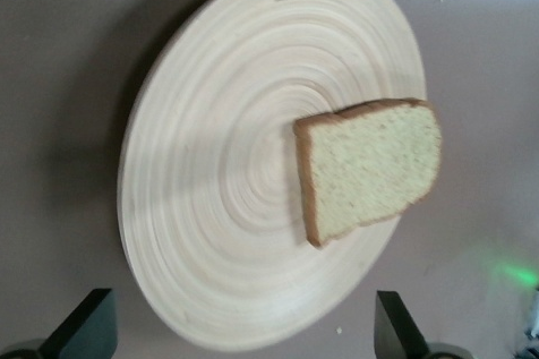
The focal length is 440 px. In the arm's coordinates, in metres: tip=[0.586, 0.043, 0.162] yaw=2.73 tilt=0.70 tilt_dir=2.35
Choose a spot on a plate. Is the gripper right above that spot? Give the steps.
Plate: pixel (214, 191)
Going straight down, the gripper lands at: (126, 206)
Error right in the image: about 0.076 m
Error up in the image: about -0.022 m (as if seen from straight overhead; perspective puts the point's pixel above the landing spot)
Image right, in the arm's axes = (cos(yaw), sin(yaw)) = (cos(2.73), sin(2.73)) = (-0.916, 0.400)
Image up, in the arm's axes = (-sin(yaw), cos(yaw)) = (-0.400, -0.916)
Move = error right * image right + error up * image up = 0.076 * (-0.916, 0.400) + (-0.022) * (-0.400, -0.916) = (-0.061, 0.051) m
New position = tip + move = (0.586, 0.043) + (-0.061, 0.051) = (0.525, 0.094) m
Distance to move = sqrt((-0.061)^2 + 0.051^2) = 0.080 m
Lined up (within 0.02 m)? 0.080 >= 0.02, so no
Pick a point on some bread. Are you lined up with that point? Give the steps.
Bread: pixel (371, 164)
Going straight down, the gripper lands at: (126, 206)
Error right in the image: about 0.222 m
Error up in the image: about -0.029 m (as if seen from straight overhead; perspective puts the point's pixel above the landing spot)
Image right, in the arm's axes = (cos(yaw), sin(yaw)) = (cos(2.73), sin(2.73)) = (-0.916, 0.400)
Image up, in the arm's axes = (-sin(yaw), cos(yaw)) = (-0.400, -0.916)
Move = error right * image right + error up * image up = 0.222 * (-0.916, 0.400) + (-0.029) * (-0.400, -0.916) = (-0.192, 0.115) m
New position = tip + move = (0.586, 0.043) + (-0.192, 0.115) = (0.394, 0.158) m
Distance to move = sqrt((-0.192)^2 + 0.115^2) = 0.224 m
Lined up (within 0.02 m)? 0.224 >= 0.02, so no
